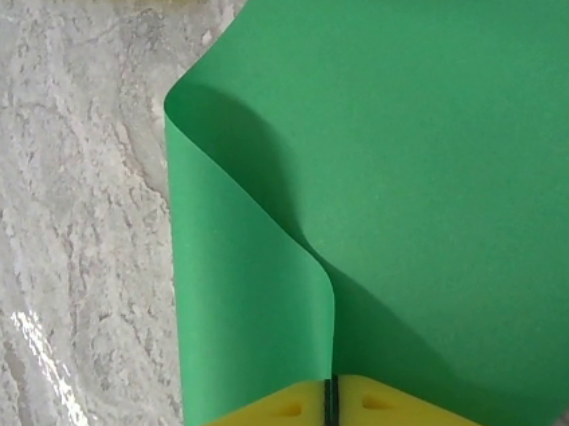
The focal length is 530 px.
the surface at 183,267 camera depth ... 11.2 cm
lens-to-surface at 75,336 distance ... 12.9 cm
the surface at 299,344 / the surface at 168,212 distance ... 4.3 cm
